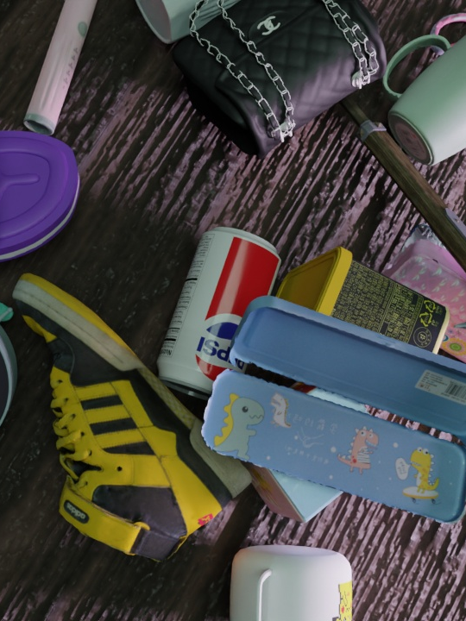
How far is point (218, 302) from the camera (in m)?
0.61
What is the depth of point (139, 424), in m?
0.56
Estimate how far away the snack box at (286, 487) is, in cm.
63.3
